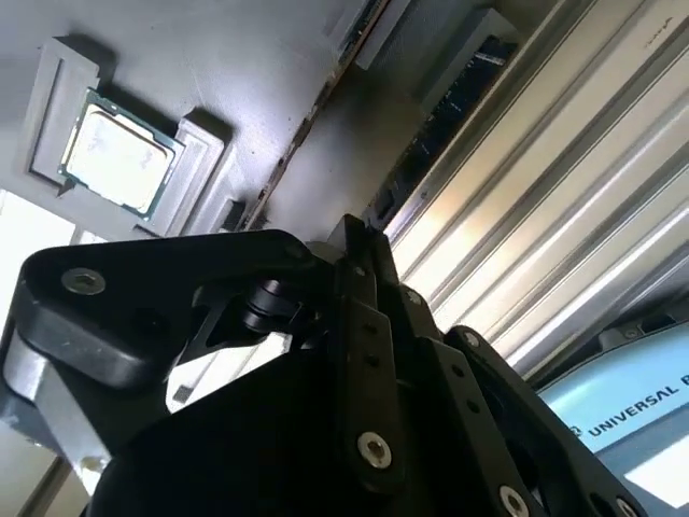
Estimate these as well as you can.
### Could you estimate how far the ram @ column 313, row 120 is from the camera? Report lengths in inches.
6.3 in

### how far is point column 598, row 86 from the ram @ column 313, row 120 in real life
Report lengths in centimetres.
11.0 cm

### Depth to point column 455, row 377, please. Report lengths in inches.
3.4 in

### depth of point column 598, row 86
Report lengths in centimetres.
16.3 cm

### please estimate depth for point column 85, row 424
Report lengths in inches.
2.5 in

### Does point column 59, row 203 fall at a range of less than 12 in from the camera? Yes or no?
yes

